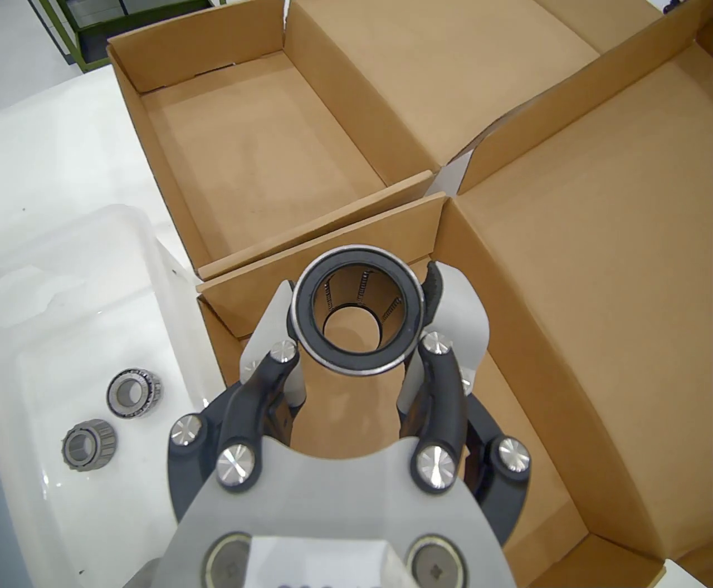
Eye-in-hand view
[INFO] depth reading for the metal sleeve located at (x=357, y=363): 9.3 cm
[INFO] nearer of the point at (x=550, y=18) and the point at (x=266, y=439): The point at (x=266, y=439)
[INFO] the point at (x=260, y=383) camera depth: 7.8 cm
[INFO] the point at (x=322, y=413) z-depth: 21.6 cm
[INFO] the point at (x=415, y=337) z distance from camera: 9.5 cm
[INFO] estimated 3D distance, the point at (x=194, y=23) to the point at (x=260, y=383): 41.1 cm
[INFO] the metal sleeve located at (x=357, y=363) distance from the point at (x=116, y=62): 41.1 cm
